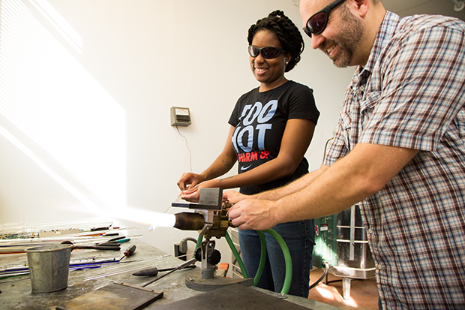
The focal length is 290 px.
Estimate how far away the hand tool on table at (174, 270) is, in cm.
107.3
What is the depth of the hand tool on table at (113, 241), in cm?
154.3
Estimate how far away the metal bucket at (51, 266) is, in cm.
86.4
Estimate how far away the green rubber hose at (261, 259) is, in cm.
119.7
